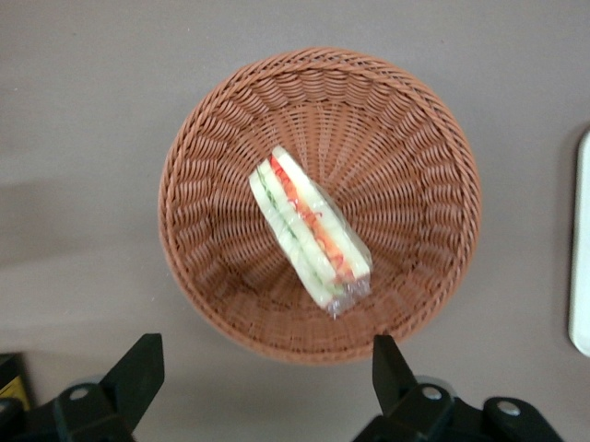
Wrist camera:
Distance from camera: which is greater, point (224,234) or the sandwich near (309,226)? -> Point (224,234)
Please estimate how far the sandwich near (309,226) lies from the basket near (212,276). (Unit: cm) -> 13.5 centimeters
distance camera the basket near (212,276)
(Unit: cm) -> 36.4 centimeters
Which object lies further away from the lens, point (181,242) or point (260,294)? -> Point (260,294)
Work out how far point (371,426) is from the camera's viewpoint. (Unit: cm) -> 8.4 centimeters
Please tell me the depth of point (245,329) as seen from the camera. (Unit: cm) -> 35.8 centimeters
